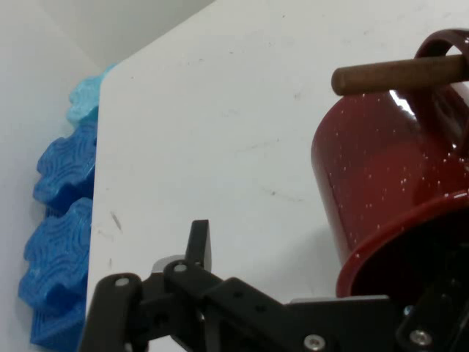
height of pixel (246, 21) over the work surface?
Its height is 0.0 cm.

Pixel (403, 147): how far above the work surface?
It's 12.6 cm up.

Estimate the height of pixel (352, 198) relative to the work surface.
Its height is 11.9 cm.

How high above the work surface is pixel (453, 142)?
Its height is 12.6 cm.

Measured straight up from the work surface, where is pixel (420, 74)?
Its height is 15.4 cm.

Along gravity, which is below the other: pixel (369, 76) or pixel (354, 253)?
Pixel (354, 253) is lower.

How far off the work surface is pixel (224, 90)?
Its height is 0.0 cm.

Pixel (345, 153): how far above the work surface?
Its height is 11.8 cm.

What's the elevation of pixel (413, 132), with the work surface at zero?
It's 12.6 cm up.

